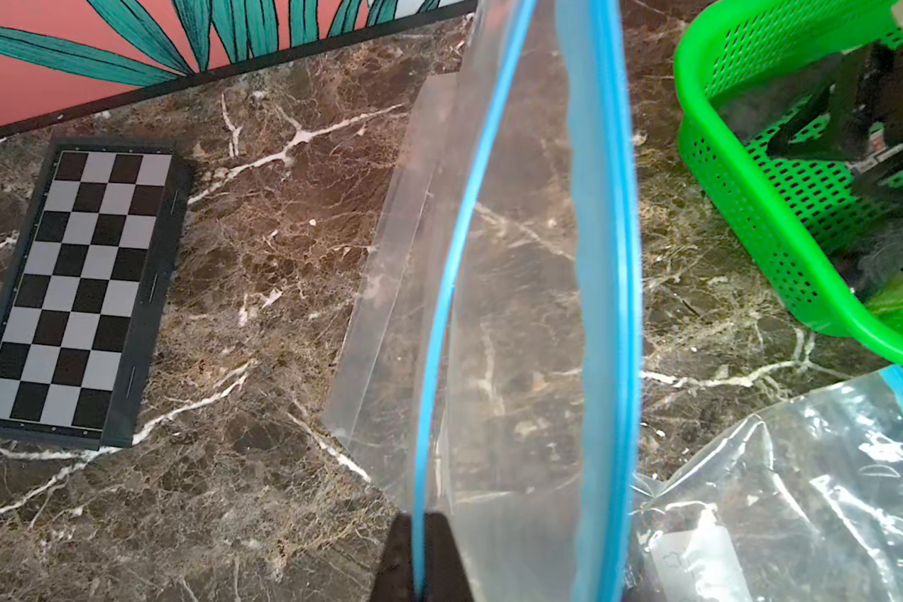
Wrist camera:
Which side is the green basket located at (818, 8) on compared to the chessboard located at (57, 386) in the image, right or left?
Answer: right
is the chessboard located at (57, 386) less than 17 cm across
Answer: Yes
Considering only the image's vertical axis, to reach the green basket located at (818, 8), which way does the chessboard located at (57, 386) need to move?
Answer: up
